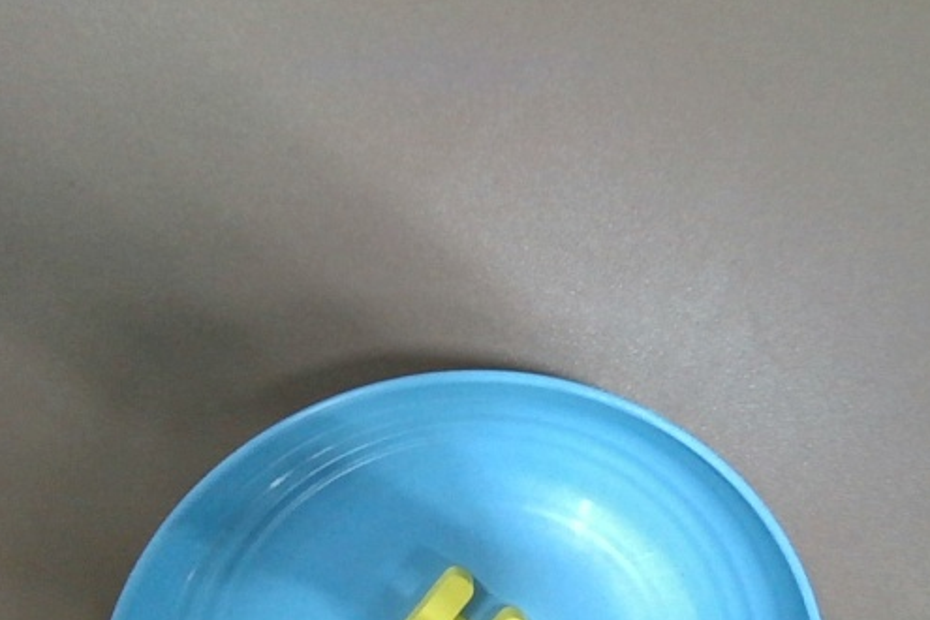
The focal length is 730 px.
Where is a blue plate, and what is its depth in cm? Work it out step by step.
Position in the image: (590, 513)
Edge pixels: (120, 598), (791, 549)
Span in pixels = sqrt((791 - 120)^2 + (598 - 549)^2) = 673 px
Physical span: about 17.4 cm
Depth = focal length * physical span / span in pixels = 730 * 17.4 / 673 = 18.9 cm
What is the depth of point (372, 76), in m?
0.193
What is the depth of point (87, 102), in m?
0.186
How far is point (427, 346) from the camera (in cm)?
20.4
